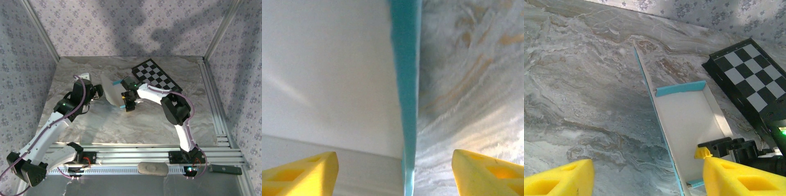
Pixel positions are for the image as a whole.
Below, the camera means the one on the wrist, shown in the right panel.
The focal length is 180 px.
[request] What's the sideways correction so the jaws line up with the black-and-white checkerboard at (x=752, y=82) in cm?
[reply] right: 25.8 centimeters
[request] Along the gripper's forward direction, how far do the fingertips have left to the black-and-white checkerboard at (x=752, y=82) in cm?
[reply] 34.6 centimeters
